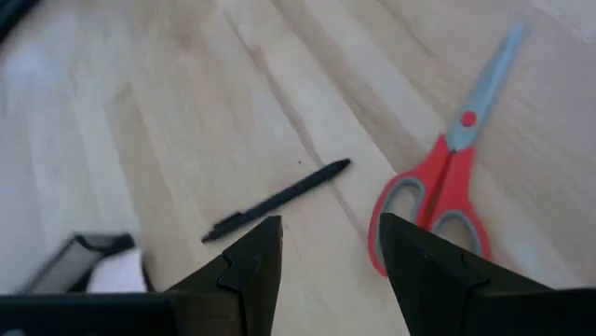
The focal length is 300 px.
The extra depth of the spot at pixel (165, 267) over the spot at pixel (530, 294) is 237 mm.
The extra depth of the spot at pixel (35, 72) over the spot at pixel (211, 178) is 169 mm.
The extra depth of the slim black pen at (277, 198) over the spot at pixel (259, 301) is 172 mm.
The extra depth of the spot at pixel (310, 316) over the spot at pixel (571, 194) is 45 mm.
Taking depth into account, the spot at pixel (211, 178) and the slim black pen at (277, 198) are 74 mm apart.
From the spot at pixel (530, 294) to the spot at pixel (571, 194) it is 182 mm.
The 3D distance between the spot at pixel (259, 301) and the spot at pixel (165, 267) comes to 245 mm.
